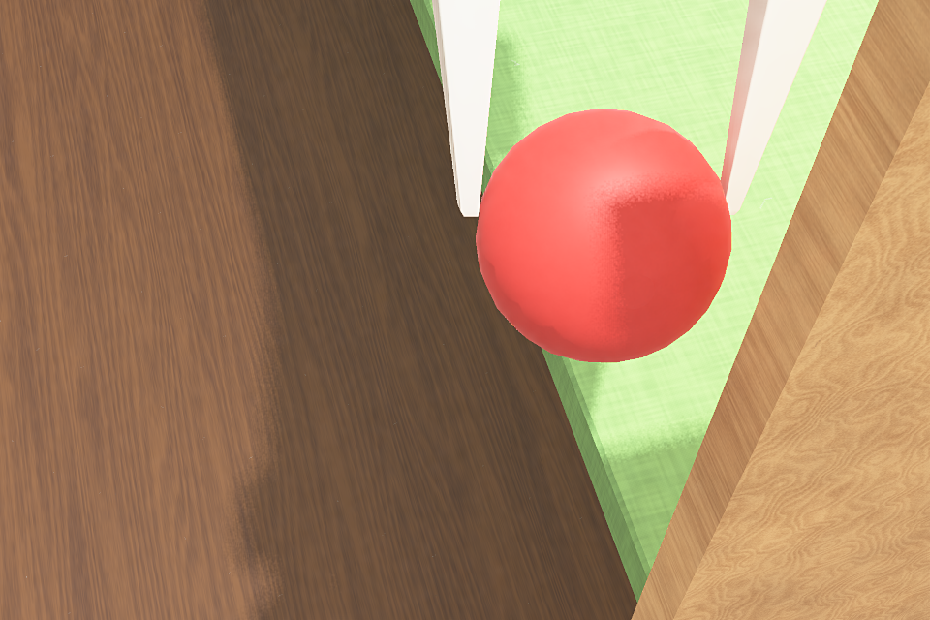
The point at (883, 618) lies at roughly 512 mm from the camera.
Judging by eye, the point at (375, 454) is 1515 mm from the camera.
Of the point at (251, 11) and the point at (918, 42), the one sitting further away is the point at (251, 11).
The estimated depth of the point at (676, 321) from the camera is 334 mm.
Judging by eye, the point at (718, 157) is 607 mm from the camera.
The camera sees the point at (540, 203) at a depth of 323 mm.
